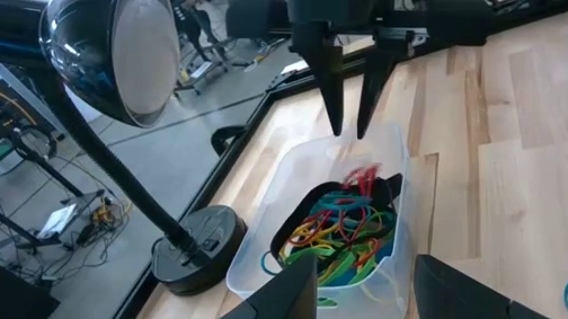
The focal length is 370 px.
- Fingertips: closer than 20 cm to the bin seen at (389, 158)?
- No
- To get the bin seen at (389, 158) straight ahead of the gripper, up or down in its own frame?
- Down
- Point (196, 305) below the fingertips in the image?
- Yes
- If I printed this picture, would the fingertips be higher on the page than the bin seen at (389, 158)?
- No
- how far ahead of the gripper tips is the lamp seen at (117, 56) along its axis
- 19.3 cm
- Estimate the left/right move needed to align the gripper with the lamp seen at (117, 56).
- Left by 17.1 cm
